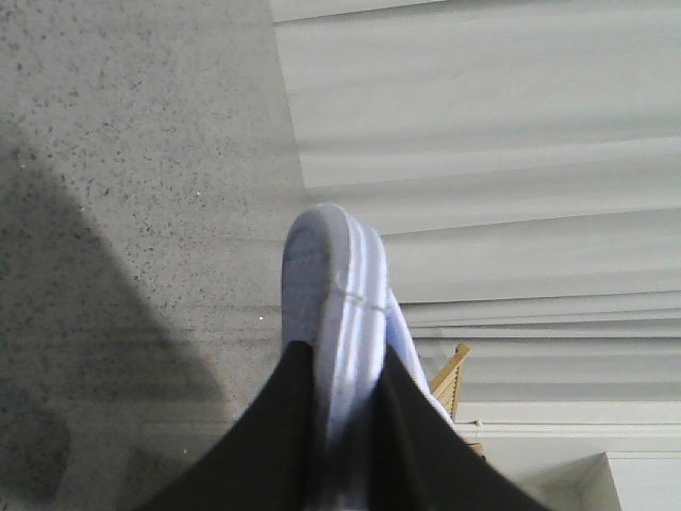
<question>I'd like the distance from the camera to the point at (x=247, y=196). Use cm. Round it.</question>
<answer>Maybe 47 centimeters.</answer>
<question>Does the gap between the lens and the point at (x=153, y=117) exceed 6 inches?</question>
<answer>Yes</answer>
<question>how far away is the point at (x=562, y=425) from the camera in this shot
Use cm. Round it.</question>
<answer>About 140 centimeters.</answer>
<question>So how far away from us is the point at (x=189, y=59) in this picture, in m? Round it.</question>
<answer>0.35 meters, roughly.</answer>
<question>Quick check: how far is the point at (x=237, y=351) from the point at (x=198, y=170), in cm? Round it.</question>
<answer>Around 16 centimeters.</answer>
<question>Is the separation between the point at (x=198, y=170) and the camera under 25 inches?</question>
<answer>Yes</answer>
